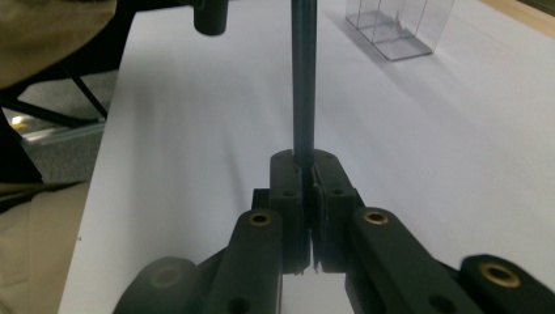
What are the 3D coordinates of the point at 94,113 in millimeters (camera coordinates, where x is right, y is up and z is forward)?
(-923, 219, 1431)

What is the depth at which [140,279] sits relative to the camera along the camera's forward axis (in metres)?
0.054

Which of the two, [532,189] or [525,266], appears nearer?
[525,266]

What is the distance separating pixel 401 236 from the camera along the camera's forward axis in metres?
0.062

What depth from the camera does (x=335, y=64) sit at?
320mm

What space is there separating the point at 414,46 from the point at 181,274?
1.109 feet

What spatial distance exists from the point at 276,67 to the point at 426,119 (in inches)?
6.51

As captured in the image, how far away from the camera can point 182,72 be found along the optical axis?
33.0 cm

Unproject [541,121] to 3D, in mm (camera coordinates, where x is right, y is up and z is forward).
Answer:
(226, 30, 242)

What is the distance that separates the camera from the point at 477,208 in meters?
0.192

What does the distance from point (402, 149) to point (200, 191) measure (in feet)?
0.537

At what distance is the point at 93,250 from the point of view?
19.1 cm

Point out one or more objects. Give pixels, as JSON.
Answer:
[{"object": "thin dark brush", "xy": [301, 79]}, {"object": "clear plastic box", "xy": [399, 25]}]

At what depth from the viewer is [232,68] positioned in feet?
1.075

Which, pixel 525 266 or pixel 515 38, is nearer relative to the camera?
pixel 525 266

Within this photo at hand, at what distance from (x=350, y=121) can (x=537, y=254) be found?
15.5 cm

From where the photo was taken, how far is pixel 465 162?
0.218m

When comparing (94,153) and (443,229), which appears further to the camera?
(94,153)
